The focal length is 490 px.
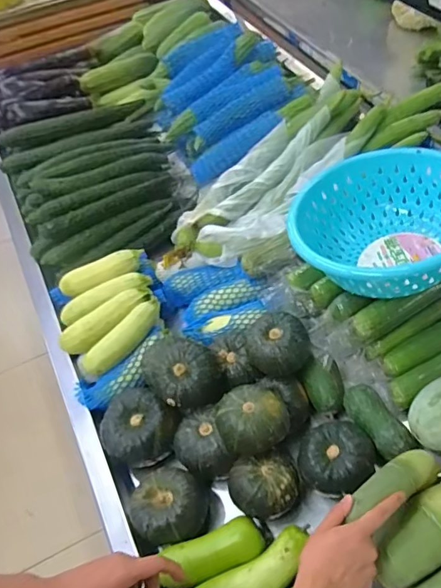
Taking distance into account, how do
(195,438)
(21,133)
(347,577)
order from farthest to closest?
(21,133)
(195,438)
(347,577)

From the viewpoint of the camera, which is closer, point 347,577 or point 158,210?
point 347,577

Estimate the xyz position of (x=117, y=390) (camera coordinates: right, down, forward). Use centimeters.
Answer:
(-17.6, 17.9, 90.1)

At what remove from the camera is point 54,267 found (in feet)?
3.837

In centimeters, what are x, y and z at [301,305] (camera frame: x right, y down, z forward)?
(15.0, 2.7, 87.4)

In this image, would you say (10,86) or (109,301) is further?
(10,86)

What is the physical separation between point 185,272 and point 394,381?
1.612ft

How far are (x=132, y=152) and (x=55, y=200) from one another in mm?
210

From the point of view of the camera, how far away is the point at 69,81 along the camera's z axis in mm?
1588

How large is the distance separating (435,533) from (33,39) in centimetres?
236.0

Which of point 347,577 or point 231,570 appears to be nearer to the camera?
point 347,577

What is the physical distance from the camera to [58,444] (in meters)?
1.861

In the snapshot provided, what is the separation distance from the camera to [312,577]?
475mm

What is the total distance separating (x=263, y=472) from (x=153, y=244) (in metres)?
0.649

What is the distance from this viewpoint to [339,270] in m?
0.708

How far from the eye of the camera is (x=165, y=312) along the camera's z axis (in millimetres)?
1056

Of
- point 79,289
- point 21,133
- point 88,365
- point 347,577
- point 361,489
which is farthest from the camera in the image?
point 21,133

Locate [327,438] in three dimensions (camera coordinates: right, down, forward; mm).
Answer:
(160, 219, 691)

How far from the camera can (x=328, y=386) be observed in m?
0.761

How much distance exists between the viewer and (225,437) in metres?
0.683

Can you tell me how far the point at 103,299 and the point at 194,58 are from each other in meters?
0.758

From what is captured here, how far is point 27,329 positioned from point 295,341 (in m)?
1.723

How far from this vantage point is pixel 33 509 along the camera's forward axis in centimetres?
172.4
